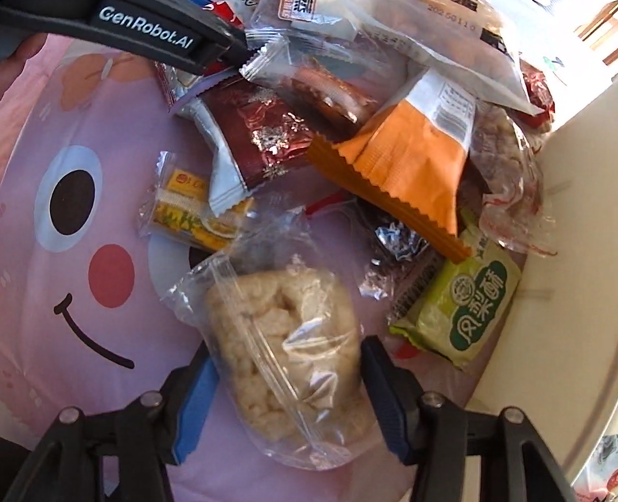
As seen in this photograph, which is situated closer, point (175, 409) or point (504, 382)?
point (175, 409)

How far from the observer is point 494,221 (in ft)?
0.355

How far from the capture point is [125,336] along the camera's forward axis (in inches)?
5.15

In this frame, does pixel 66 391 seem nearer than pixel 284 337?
No

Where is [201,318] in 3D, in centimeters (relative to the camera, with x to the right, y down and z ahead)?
(-4.0, 2.5, 10.3)

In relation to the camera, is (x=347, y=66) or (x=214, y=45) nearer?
(x=214, y=45)

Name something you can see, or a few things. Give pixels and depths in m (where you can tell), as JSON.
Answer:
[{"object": "white bin", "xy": [579, 270]}, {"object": "clear puffed-rice bag", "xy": [284, 343]}, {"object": "pink cartoon tablecloth", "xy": [48, 318], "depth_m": 0.131}]

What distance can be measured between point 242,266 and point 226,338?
27 mm

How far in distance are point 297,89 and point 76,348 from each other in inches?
7.45

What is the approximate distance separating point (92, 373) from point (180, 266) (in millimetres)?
91

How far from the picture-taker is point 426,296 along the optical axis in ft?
0.389

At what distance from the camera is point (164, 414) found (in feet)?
0.219

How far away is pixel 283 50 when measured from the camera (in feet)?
0.406

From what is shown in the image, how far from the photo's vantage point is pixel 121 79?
14.4cm

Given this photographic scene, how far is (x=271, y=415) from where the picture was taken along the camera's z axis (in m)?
0.096

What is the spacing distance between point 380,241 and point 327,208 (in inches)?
1.09

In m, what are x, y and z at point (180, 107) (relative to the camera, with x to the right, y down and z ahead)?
(-0.067, -0.078, 0.134)

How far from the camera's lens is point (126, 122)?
0.462 feet
